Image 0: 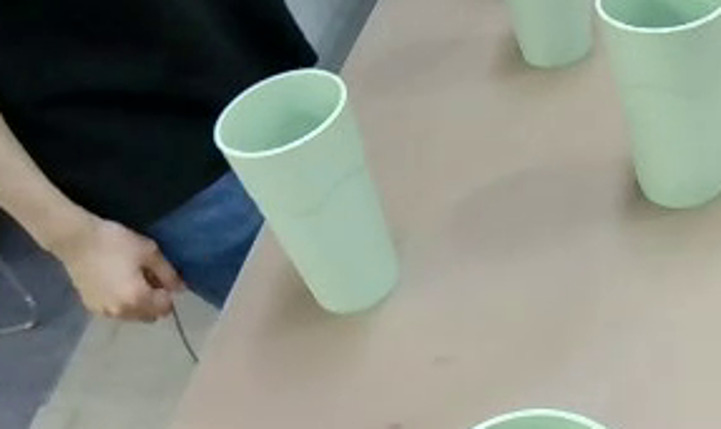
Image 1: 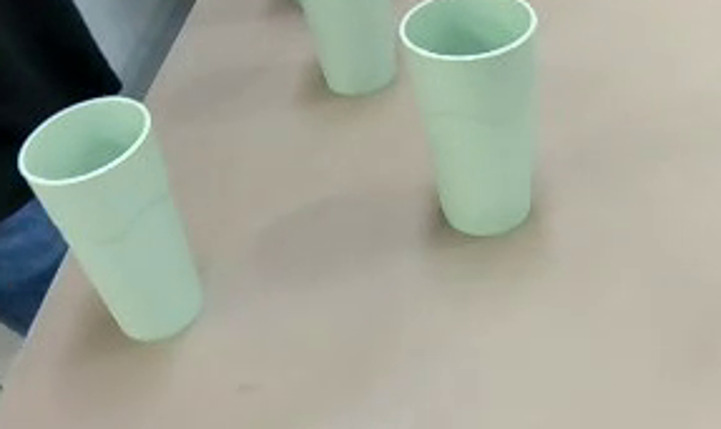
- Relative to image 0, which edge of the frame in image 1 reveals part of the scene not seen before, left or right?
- Right
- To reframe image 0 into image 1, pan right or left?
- Right
